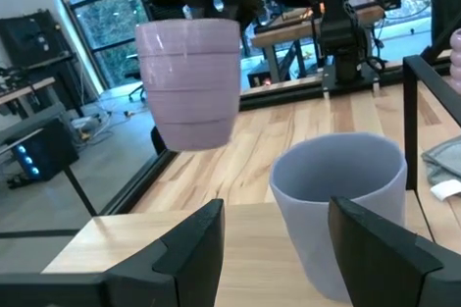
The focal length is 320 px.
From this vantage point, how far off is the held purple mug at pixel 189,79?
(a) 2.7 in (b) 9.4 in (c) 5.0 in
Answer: b
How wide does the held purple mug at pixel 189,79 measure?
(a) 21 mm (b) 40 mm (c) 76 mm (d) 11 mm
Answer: c
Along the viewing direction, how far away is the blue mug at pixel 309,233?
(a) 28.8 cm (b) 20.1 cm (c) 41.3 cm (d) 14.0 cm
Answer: b
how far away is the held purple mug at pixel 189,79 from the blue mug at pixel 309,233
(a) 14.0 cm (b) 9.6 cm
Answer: a
